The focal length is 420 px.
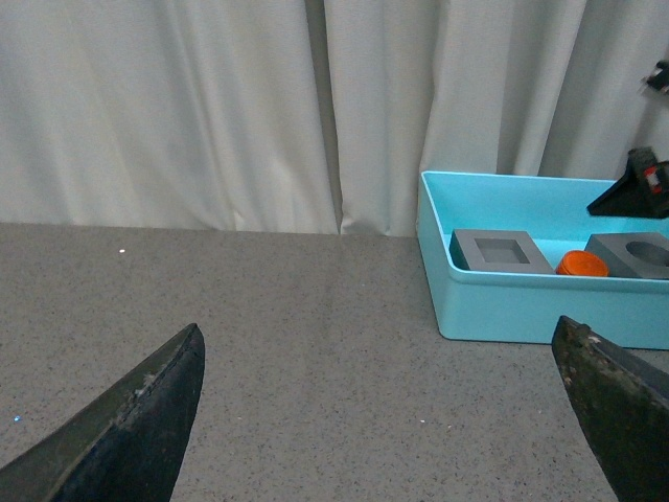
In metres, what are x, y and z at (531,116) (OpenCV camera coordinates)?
(0.264, -0.189, 0.555)

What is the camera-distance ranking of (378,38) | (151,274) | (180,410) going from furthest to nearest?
(151,274), (378,38), (180,410)

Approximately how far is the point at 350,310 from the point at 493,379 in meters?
0.176

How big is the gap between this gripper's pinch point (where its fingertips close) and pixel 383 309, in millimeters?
413

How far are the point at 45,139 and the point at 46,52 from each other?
0.120 metres

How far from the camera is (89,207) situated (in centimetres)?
64.0

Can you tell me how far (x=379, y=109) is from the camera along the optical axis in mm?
535

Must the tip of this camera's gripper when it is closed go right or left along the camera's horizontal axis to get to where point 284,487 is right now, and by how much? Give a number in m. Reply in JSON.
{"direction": "left", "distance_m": 0.049}

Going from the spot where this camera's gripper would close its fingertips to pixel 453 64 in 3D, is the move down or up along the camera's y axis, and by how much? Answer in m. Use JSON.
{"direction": "up", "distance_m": 0.252}

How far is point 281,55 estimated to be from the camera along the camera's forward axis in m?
0.505

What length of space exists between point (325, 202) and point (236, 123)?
16.4 centimetres

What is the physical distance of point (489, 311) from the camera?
0.433 metres

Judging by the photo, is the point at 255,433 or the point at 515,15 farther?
the point at 515,15

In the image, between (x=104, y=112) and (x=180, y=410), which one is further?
(x=104, y=112)

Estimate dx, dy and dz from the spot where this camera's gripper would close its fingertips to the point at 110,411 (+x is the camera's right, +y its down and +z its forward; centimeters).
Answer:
(-4.8, 0.7, -3.3)

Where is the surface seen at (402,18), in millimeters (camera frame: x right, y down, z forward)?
(82, -285, 494)

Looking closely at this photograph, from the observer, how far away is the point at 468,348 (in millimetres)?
458

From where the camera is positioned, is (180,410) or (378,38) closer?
(180,410)

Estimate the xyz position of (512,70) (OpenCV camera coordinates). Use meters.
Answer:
(0.228, -0.239, 0.529)

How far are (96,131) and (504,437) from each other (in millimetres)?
620

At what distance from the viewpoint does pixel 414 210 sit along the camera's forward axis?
0.640m

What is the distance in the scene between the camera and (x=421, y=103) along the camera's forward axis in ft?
1.823

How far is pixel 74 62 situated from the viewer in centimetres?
52.4

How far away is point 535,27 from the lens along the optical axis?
19.96 inches

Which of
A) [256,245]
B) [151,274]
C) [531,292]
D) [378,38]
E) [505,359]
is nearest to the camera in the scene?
[531,292]

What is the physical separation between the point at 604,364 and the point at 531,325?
0.398 meters

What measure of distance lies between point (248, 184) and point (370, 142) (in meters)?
0.191
